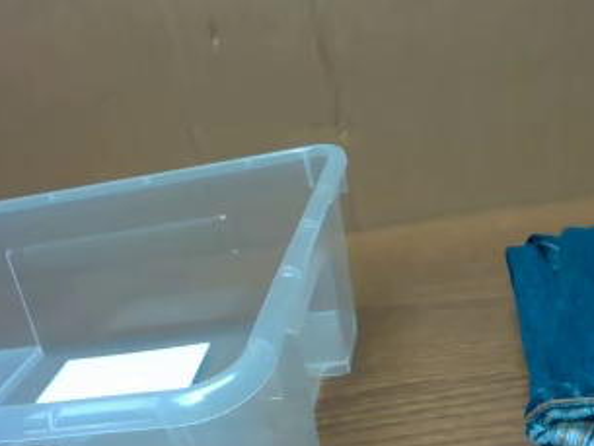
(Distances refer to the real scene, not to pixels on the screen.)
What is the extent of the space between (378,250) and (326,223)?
267mm

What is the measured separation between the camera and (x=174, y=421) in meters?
0.209

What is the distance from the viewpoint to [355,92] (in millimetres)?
605

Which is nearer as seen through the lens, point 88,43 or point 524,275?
point 524,275

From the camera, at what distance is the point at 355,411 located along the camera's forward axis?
15.44 inches

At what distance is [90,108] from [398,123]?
0.309m

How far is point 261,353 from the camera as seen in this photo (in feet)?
0.747

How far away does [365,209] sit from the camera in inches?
25.42

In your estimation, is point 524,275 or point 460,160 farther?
point 460,160

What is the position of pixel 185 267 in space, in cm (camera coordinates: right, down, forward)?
(-8.5, 3.5, 50.2)

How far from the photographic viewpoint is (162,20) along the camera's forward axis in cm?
61.4

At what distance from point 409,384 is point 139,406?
9.10 inches

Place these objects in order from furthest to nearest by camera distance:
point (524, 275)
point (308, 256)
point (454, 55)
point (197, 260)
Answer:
point (454, 55), point (197, 260), point (524, 275), point (308, 256)

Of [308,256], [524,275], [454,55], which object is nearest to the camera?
[308,256]

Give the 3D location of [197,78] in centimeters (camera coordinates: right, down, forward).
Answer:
(-9.4, -13.9, 63.0)

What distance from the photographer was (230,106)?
634 millimetres

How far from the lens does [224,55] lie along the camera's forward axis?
616mm

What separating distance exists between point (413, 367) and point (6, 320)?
1.159ft

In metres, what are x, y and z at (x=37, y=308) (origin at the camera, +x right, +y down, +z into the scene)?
(-0.213, 0.072, 0.546)

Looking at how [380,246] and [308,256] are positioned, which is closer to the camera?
[308,256]

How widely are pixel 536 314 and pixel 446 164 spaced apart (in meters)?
0.297

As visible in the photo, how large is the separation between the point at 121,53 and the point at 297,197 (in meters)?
0.282

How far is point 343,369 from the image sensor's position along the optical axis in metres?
0.431
